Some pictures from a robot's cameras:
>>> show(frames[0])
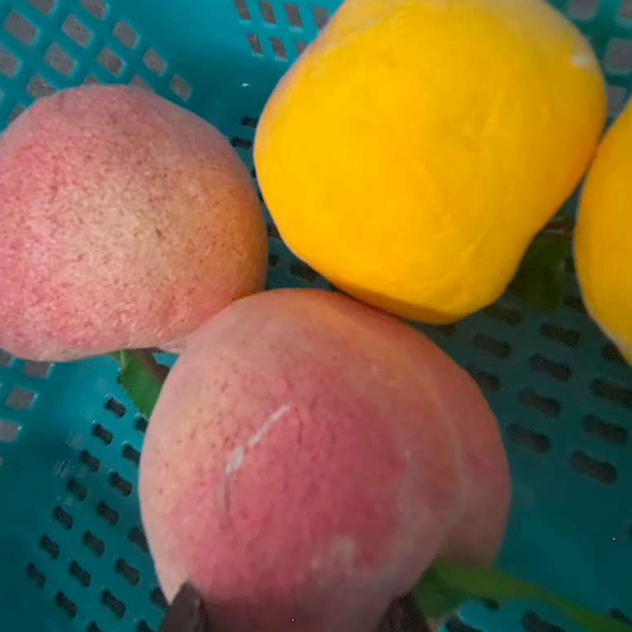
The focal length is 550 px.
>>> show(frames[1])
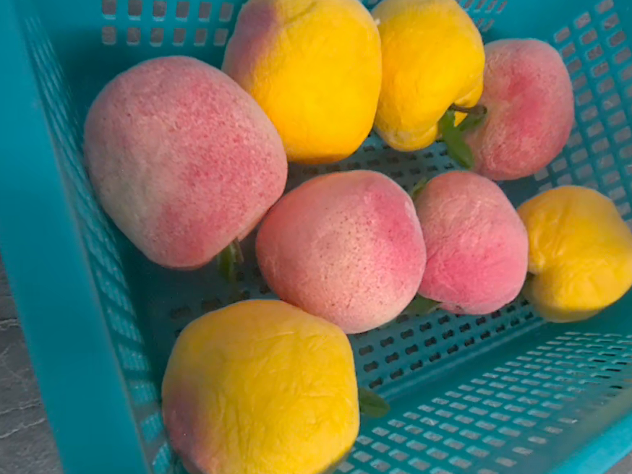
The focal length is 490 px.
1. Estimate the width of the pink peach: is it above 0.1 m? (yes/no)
no
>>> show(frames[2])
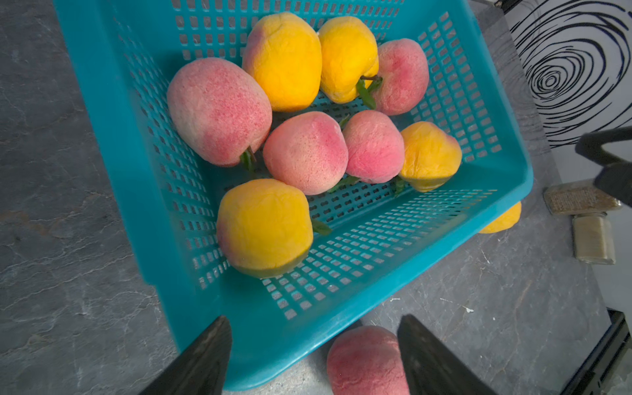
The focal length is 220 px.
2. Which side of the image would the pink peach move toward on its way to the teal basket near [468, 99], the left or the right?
right
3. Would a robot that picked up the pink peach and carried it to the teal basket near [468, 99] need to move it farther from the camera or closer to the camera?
farther
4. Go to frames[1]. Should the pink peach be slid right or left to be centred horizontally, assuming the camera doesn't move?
right
